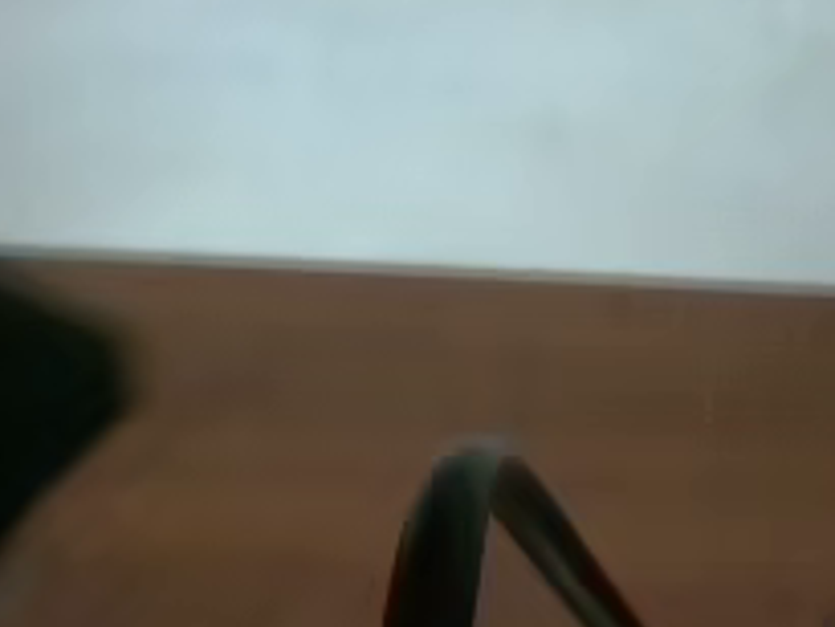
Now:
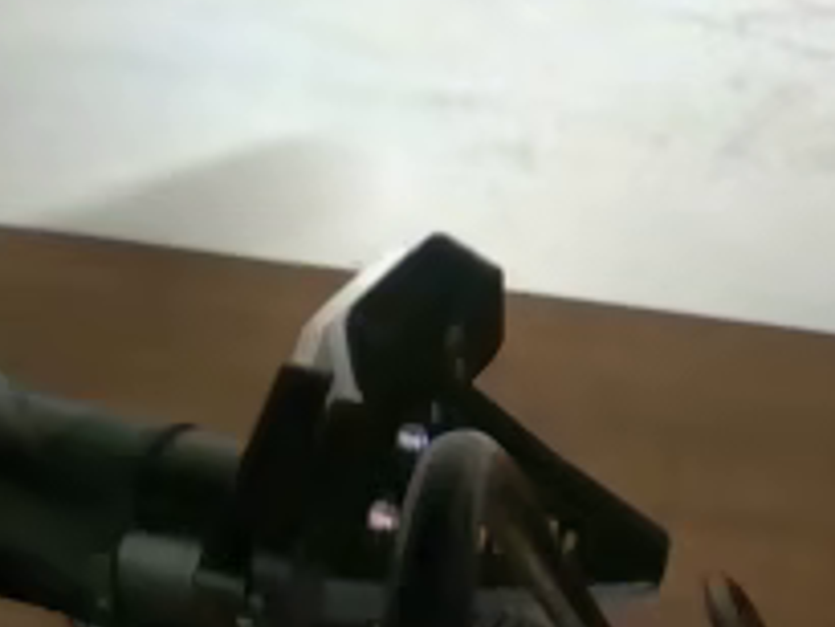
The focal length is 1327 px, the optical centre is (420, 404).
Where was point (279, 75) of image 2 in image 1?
[292, 69]
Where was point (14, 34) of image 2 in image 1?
[12, 49]
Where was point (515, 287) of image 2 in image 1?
[554, 269]
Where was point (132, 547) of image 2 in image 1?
moved
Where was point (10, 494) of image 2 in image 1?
moved
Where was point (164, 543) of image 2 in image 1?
moved
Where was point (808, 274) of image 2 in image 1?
out of view
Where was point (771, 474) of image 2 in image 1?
out of view
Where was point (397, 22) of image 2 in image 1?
[412, 4]
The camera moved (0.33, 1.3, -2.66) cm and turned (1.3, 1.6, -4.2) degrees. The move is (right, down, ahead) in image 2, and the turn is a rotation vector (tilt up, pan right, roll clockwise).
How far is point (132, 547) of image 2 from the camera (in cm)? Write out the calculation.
Same point in image 1: it moved, so can't triangulate
Depth ≈ 32.3 cm
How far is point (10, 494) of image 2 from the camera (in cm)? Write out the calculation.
Same point in image 1: it moved, so can't triangulate
Depth ≈ 30.4 cm
